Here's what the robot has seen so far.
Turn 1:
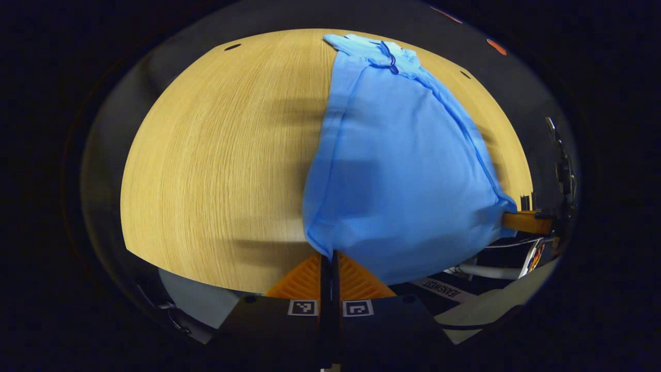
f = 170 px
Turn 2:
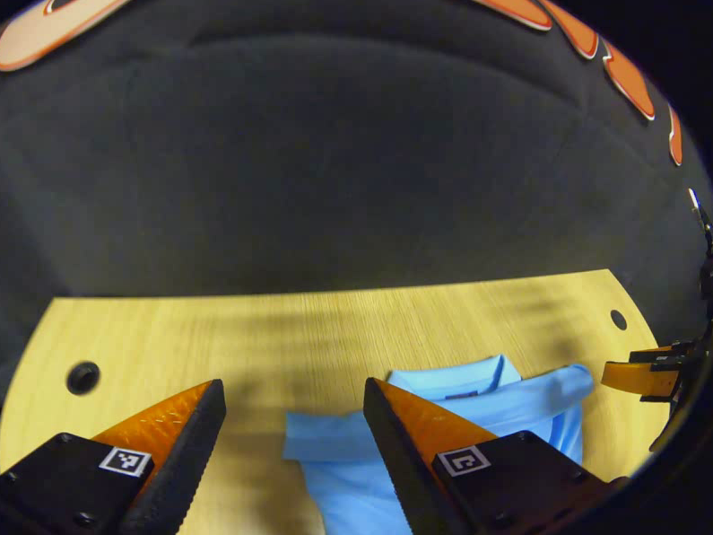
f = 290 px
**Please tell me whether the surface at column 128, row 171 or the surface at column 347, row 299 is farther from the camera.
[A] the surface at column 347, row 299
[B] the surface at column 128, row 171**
A

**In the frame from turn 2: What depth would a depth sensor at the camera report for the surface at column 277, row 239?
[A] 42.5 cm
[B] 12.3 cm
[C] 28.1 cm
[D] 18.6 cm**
C

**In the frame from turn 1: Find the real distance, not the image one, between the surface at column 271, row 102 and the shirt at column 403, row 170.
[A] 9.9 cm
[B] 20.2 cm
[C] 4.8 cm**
B

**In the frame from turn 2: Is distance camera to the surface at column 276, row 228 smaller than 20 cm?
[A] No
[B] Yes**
A

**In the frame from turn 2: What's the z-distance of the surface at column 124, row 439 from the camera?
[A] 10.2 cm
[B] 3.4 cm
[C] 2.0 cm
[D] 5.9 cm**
D

